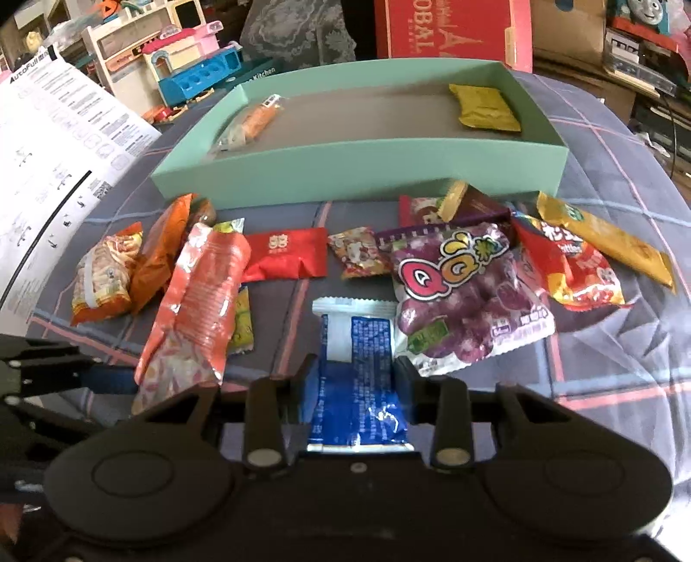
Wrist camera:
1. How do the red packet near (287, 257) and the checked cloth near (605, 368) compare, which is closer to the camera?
the checked cloth
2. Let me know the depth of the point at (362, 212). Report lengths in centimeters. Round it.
25 centimeters
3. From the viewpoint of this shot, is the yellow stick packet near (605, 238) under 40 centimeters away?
yes
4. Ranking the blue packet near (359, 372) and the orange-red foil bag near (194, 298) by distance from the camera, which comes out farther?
the orange-red foil bag
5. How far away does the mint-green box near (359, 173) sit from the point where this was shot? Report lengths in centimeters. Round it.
24 centimeters
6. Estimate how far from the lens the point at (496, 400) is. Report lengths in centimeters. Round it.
8 centimeters
